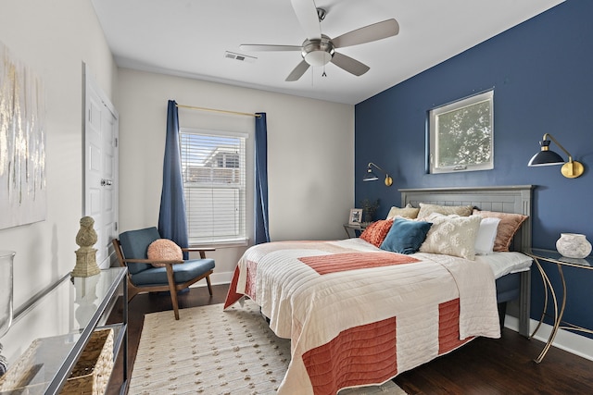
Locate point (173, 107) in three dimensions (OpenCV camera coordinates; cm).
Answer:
(-157, -115, 374)

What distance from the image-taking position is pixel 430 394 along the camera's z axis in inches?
70.6

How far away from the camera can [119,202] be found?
11.8 ft

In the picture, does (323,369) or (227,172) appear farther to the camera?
(227,172)

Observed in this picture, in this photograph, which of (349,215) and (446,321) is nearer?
(446,321)

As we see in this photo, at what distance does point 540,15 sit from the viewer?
255cm

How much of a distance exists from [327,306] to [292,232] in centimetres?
296

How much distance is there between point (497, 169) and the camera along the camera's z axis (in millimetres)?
2918

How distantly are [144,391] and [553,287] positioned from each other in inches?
127

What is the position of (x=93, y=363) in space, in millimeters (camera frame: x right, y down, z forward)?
(-1106, 902, 1592)

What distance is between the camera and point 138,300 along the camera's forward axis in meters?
3.45

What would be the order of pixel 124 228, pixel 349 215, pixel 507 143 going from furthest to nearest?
pixel 349 215 > pixel 124 228 > pixel 507 143

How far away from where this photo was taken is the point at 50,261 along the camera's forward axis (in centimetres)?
164

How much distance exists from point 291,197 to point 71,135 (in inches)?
118

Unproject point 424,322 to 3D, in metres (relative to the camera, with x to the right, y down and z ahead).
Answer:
(0.84, 0.82, 1.92)

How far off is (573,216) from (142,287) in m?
3.91

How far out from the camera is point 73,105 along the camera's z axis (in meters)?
2.02

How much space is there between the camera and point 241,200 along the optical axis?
434cm

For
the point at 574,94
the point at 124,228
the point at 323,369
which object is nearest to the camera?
the point at 323,369

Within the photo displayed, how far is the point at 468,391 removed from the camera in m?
1.82

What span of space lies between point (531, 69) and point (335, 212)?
10.1ft

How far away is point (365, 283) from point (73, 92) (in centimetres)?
235

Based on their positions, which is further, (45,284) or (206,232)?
(206,232)
